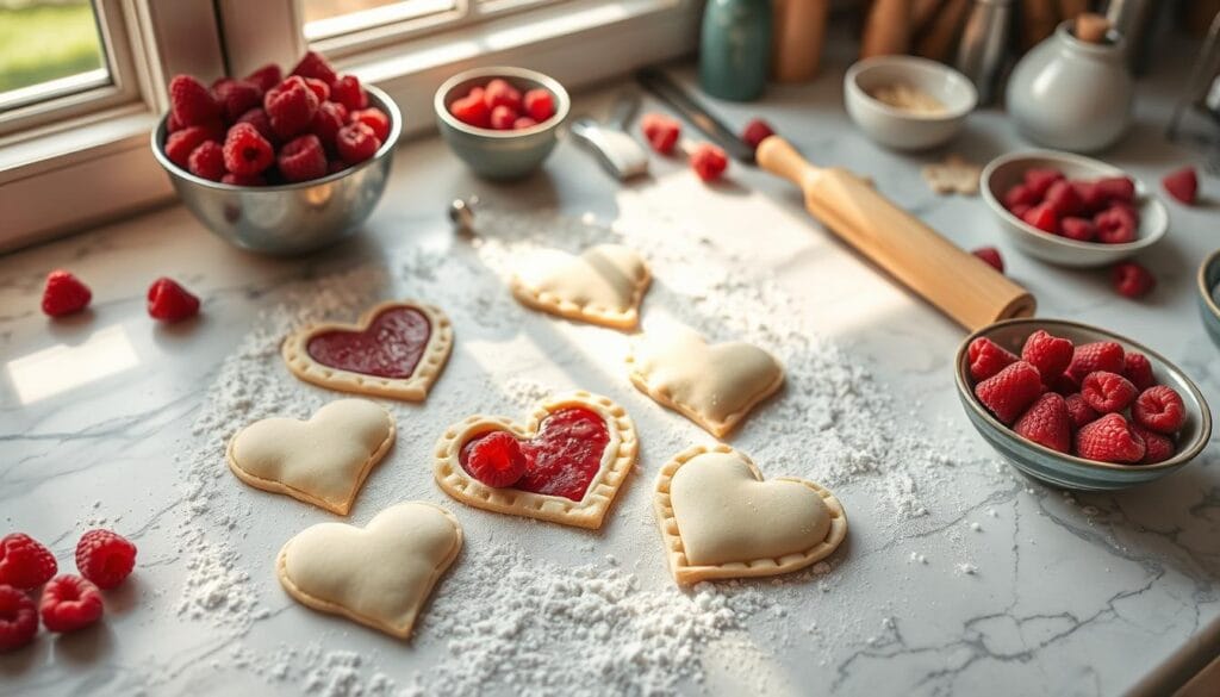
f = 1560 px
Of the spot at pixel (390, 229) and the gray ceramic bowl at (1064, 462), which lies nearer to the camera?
the gray ceramic bowl at (1064, 462)
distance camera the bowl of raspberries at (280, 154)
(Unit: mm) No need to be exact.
903 mm
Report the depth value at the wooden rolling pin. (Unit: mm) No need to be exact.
967 mm
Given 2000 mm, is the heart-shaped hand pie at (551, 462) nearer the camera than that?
yes
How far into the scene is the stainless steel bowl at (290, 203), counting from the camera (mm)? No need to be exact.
904 mm
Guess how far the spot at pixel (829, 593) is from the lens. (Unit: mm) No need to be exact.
794 mm
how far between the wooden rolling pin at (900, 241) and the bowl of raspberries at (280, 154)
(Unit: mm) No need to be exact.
379 mm
